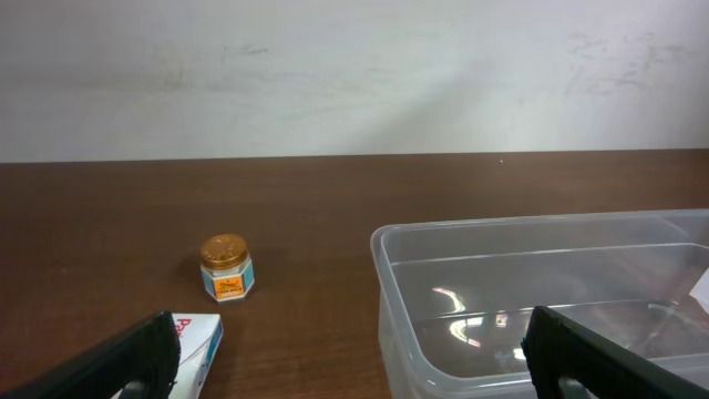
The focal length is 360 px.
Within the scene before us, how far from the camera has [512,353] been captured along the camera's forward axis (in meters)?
0.288

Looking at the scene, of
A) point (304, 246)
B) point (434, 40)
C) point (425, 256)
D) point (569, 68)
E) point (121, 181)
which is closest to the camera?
point (425, 256)

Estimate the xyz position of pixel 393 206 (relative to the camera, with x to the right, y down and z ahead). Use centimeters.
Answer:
(5.0, 0.9, 48.7)

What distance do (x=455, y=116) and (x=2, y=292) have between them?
0.626m

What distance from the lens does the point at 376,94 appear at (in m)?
0.592

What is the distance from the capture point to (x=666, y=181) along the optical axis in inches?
23.50

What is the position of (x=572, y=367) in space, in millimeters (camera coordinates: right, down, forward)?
(46, 36, 76)

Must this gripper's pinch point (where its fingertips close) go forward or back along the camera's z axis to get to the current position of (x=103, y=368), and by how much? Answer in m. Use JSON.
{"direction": "back", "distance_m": 0.028}

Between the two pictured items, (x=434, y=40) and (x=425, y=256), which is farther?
(x=434, y=40)

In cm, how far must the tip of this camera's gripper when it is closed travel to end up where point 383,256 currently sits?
13.7

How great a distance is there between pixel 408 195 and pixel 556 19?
38.9cm

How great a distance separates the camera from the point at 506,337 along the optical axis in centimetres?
30.1

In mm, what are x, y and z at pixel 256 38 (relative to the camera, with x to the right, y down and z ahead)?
(-147, -238, 525)

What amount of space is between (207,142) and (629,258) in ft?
1.892

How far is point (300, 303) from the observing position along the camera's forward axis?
12.88 inches

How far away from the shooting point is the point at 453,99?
617 millimetres

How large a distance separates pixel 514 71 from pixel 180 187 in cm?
56.6

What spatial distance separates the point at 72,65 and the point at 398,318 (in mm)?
583

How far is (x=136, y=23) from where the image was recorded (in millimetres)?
491

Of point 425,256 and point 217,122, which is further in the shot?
point 217,122

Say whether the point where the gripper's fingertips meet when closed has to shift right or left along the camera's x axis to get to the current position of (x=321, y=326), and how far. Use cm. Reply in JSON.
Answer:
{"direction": "left", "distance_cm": 2.9}

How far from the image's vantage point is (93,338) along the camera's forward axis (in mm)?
285

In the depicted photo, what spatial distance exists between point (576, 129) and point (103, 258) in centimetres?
77.6

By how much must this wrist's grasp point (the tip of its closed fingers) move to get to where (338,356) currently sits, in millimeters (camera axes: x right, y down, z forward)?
(-13, 88, 186)

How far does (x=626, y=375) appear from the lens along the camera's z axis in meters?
0.062

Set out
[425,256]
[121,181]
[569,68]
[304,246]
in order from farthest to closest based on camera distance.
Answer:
[569,68], [121,181], [304,246], [425,256]

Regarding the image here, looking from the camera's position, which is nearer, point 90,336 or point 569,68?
point 90,336
